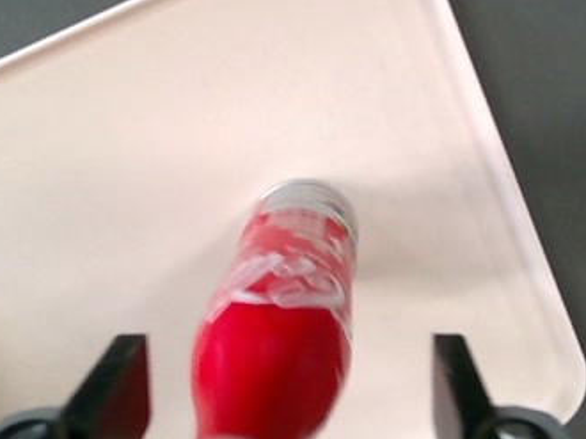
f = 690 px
Prompt: The tray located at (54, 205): still ahead of the fingertips after they advance 6.9 centimetres in the direction they face? Answer in JSON.
Response: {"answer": true}

Prompt: If the end effector travels 0.68 centimetres straight along where it's pointed, does it stop short of the bottle? Answer in JSON.
Response: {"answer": true}

Prompt: Could you tell me how far to the left or right the bottle is from the fingers? (Unit: cm) Answer in JSON. Positive means right.
Response: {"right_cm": -0.3}

